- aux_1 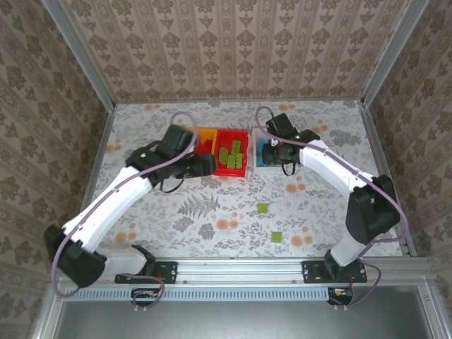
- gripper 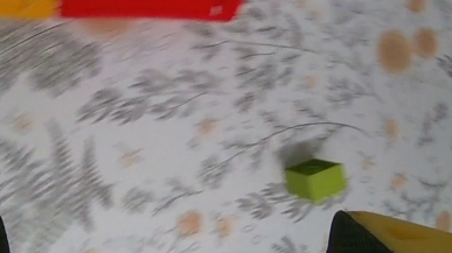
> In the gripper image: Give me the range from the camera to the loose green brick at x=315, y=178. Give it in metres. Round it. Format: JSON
{"answer_m": 0.33}
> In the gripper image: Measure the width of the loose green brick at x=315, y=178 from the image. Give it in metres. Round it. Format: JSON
{"answer_m": 0.04}
